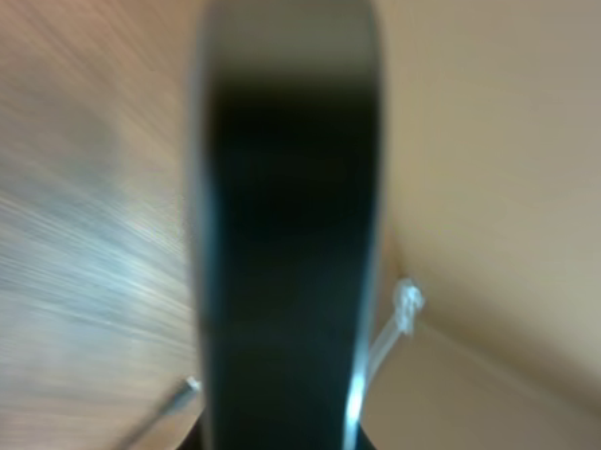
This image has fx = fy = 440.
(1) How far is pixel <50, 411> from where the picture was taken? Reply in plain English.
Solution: Roughly 26.9cm.
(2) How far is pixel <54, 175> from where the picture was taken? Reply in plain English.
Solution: Roughly 20.8cm.
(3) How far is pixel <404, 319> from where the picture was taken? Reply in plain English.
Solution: Roughly 103.2cm.
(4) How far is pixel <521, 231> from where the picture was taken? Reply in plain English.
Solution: Roughly 46.6cm.
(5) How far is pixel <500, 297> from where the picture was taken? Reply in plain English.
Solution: Roughly 66.4cm.
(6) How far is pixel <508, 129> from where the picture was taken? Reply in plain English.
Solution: Roughly 34.1cm.
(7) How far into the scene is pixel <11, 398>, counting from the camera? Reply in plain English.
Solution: I'd say 24.0cm.
